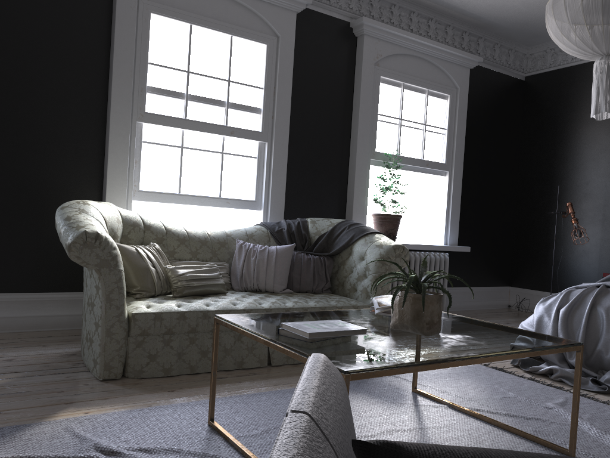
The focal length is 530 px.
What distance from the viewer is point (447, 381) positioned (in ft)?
12.3

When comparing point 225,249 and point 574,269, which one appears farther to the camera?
point 574,269

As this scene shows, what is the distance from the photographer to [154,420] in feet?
8.83

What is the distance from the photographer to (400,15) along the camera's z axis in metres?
6.55

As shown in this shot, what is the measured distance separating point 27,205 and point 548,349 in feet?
13.5

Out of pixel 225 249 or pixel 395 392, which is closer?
pixel 395 392

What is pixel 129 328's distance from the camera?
11.1 ft

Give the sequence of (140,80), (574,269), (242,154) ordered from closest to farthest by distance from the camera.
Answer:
(140,80) → (242,154) → (574,269)

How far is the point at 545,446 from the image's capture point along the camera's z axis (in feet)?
8.75

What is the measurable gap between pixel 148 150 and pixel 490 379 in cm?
357

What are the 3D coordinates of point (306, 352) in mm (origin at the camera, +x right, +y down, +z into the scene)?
(6, 425, 1984)

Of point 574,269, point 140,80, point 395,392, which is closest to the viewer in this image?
point 395,392

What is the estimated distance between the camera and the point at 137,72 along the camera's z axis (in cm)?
480

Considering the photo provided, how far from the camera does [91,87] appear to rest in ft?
15.4

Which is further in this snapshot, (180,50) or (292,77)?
(292,77)

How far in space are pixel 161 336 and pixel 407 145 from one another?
430 centimetres

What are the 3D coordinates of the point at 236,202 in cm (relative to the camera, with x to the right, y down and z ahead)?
(-71, -38, 546)

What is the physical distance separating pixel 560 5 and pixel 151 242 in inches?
133

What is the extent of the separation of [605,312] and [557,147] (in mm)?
4028

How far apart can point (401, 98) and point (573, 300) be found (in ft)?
10.8

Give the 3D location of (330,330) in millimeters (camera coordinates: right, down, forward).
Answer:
(106, 373, 2167)

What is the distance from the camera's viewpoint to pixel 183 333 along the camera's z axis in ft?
11.7

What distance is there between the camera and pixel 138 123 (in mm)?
4880
